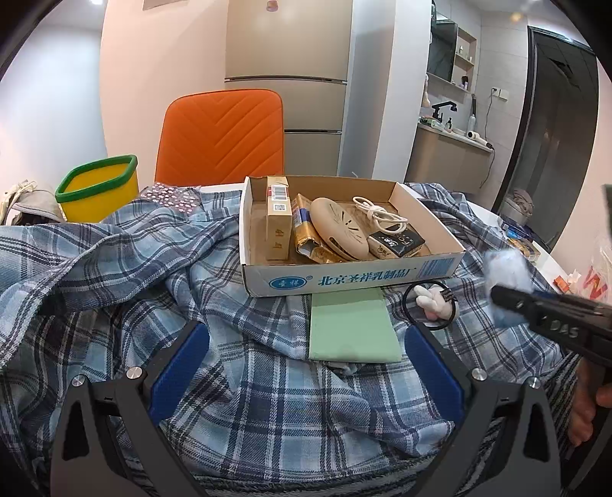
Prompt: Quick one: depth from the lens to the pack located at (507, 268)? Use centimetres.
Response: around 15.8 cm

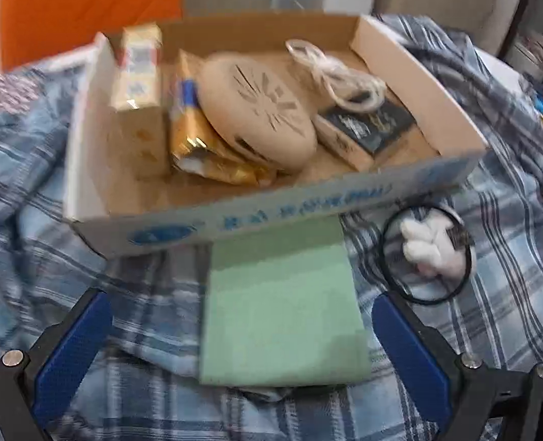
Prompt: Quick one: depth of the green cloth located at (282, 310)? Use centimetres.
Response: around 13.2 cm

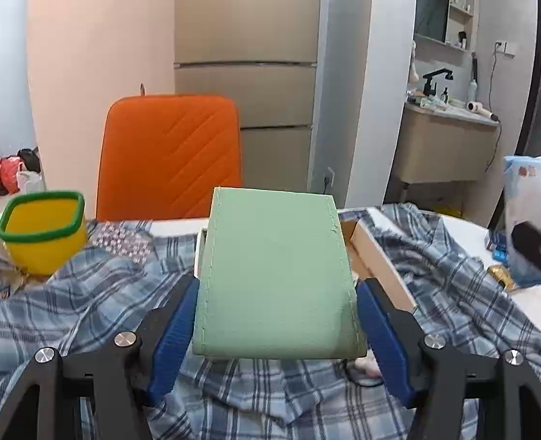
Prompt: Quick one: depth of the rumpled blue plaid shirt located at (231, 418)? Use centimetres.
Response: around 22.6 cm

